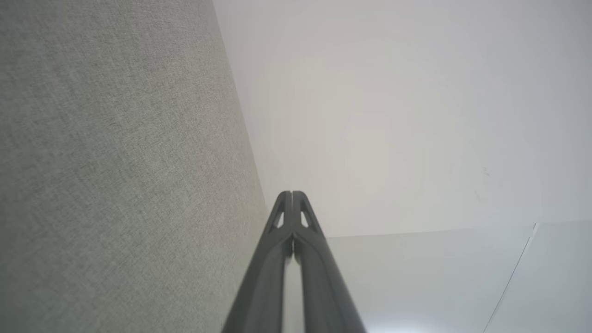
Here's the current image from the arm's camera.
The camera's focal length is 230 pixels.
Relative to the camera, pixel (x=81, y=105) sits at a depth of 13.0 centimeters.
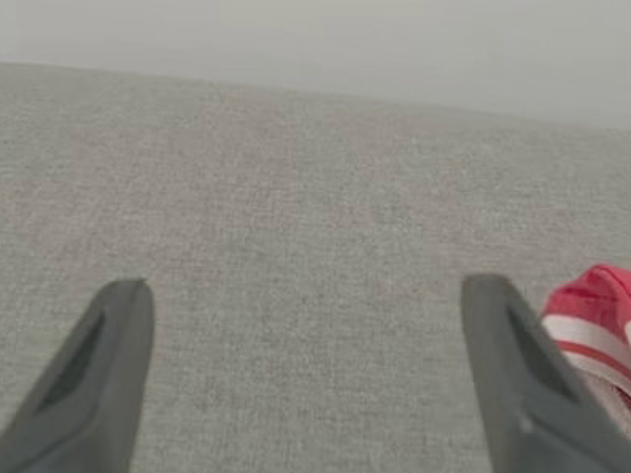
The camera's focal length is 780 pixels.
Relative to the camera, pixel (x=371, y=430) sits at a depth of 24.0 centimeters.
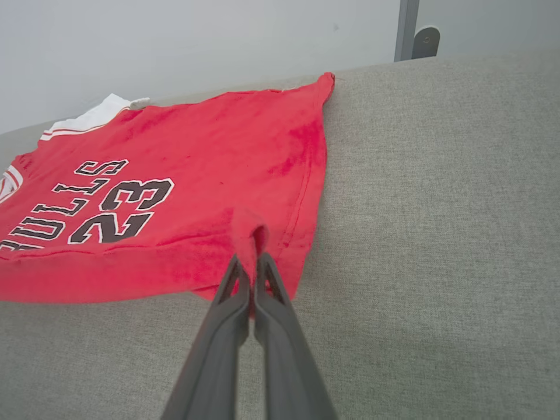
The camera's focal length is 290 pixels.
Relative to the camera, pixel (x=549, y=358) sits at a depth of 16.4 centimeters.
